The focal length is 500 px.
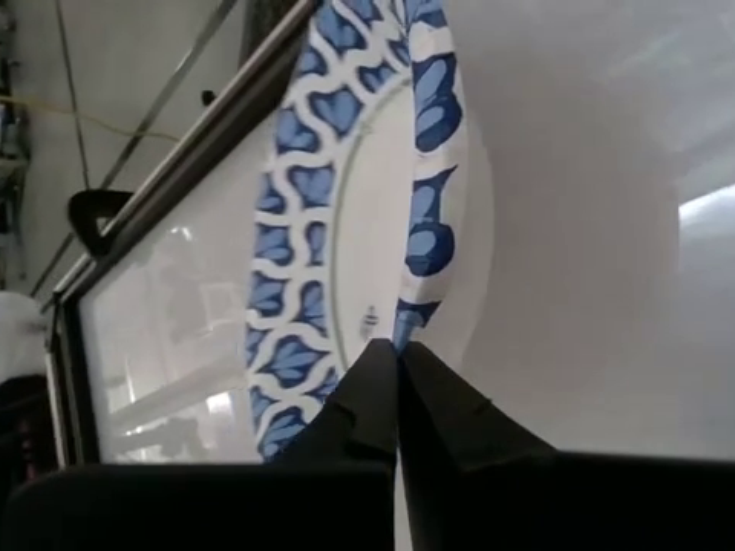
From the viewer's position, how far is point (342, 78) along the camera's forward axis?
0.720 ft

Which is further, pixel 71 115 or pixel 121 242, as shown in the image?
pixel 71 115

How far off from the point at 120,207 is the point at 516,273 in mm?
388

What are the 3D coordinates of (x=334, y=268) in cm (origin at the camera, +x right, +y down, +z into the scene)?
(-1.5, -0.3, 22.8)

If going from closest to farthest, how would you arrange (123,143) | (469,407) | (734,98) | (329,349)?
(469,407) → (734,98) → (329,349) → (123,143)

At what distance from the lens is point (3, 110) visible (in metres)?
3.110

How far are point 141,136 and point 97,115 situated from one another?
0.535m

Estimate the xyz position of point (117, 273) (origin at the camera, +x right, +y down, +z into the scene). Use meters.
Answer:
(-0.237, -0.002, 0.454)

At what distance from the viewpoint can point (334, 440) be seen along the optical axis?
0.205ft

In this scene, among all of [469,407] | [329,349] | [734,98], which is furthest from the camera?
[329,349]

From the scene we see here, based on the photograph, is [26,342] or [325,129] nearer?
[325,129]

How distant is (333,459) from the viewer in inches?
2.26

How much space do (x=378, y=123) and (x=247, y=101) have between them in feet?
0.442

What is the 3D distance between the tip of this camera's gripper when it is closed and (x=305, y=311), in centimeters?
12.8

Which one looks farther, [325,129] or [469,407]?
[325,129]

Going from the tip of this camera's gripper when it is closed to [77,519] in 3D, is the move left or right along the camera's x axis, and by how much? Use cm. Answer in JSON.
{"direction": "left", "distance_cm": 2.5}

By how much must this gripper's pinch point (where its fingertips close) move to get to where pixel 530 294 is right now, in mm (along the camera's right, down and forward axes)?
(59, -11, 89)

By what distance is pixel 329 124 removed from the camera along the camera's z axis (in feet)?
0.751

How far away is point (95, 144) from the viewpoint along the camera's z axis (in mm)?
2374

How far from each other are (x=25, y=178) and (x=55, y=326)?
3.327 metres

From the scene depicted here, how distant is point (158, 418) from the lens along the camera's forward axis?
40.6 centimetres

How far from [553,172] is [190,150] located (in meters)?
0.249

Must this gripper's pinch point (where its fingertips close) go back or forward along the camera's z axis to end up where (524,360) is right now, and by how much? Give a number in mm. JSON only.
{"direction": "forward", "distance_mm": 91}

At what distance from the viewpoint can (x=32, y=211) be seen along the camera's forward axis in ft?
10.036

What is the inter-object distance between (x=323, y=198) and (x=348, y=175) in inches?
0.68

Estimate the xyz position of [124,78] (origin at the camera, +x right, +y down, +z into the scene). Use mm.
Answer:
(-1090, -883, 2157)

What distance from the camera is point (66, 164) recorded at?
102.26 inches
